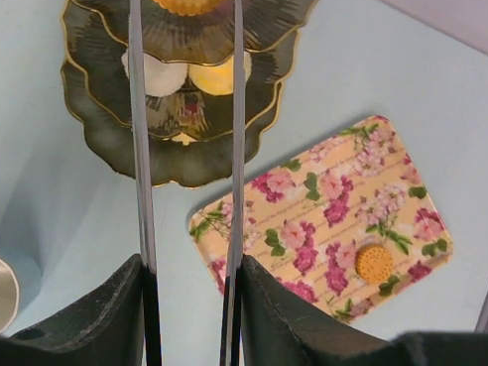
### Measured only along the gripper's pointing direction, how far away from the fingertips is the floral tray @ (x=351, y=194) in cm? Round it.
25 cm

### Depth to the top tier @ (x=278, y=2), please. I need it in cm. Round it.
23 cm

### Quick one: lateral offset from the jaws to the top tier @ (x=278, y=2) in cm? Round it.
Right: 5 cm

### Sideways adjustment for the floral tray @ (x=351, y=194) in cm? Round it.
Right: 20 cm

